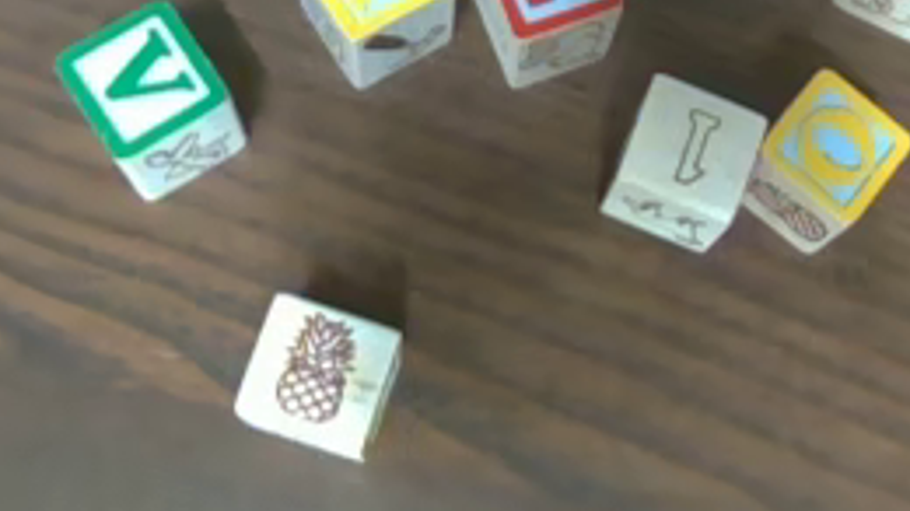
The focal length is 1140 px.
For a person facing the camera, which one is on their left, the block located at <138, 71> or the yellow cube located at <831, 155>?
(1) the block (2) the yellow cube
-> 2
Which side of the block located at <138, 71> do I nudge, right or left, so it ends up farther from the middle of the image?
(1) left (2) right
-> 2
